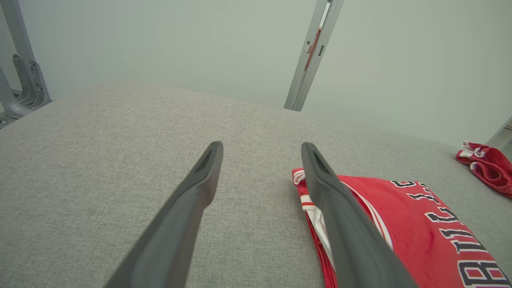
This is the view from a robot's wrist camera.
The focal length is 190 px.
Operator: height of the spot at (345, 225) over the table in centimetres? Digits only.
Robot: 13.6
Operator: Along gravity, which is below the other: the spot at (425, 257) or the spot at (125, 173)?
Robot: spot at (125, 173)
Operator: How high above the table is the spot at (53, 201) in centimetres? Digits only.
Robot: 0.0
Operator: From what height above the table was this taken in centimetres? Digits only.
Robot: 19.1
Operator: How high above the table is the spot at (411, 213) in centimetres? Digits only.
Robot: 3.7
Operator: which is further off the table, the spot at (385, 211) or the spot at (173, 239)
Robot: spot at (173, 239)
